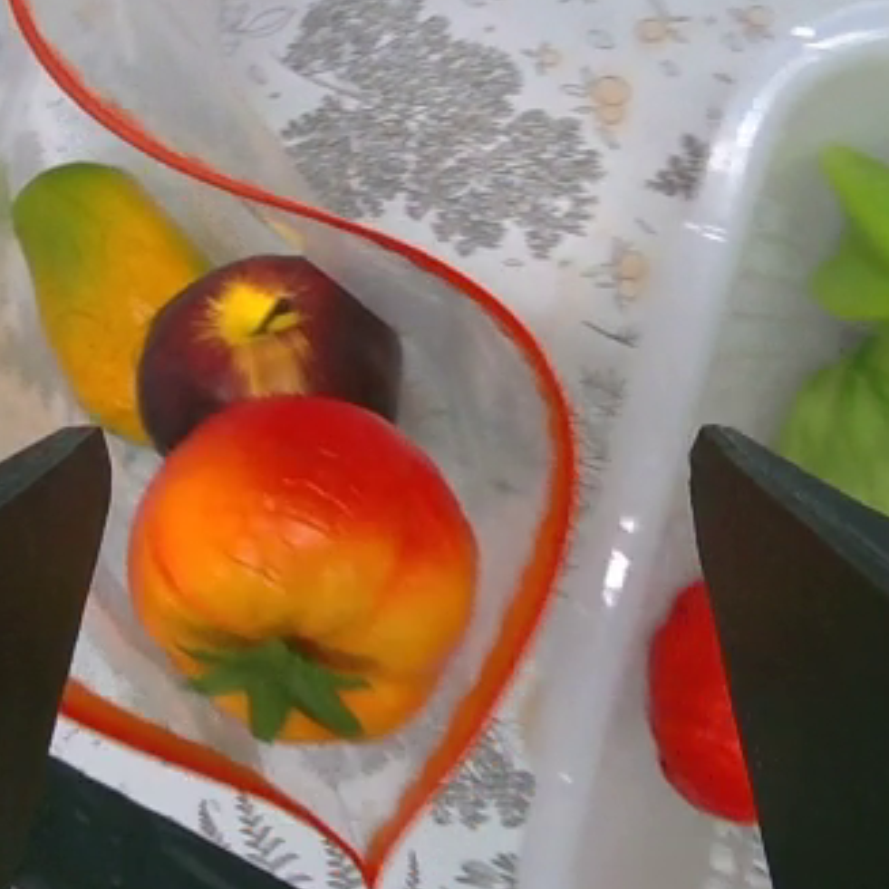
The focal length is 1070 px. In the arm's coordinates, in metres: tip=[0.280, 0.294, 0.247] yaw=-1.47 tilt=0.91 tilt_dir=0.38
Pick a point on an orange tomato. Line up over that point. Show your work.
Orange tomato: at (300, 547)
Where the gripper would land: (632, 368)
Gap right in the picture ≈ -0.037 m
Gap up in the picture ≈ -0.025 m
Picture right, in the arm's axes = (cos(yaw), sin(yaw)) = (cos(-1.47), sin(-1.47)) = (0.101, -0.995)
Picture up, in the arm's axes = (-sin(yaw), cos(yaw)) = (0.995, 0.101)
Move = gap right × picture right + gap up × picture up = -0.037 × (0.101, -0.995) + (-0.025) × (0.995, 0.101) = (-0.029, 0.034) m
New position = tip + move = (0.280, 0.294) + (-0.029, 0.034) = (0.251, 0.328) m
Length of the move = √((-0.029)² + 0.034²) = 0.045 m
Lined up before the move (within 0.02 m)? 0.045 ≥ 0.02, so no
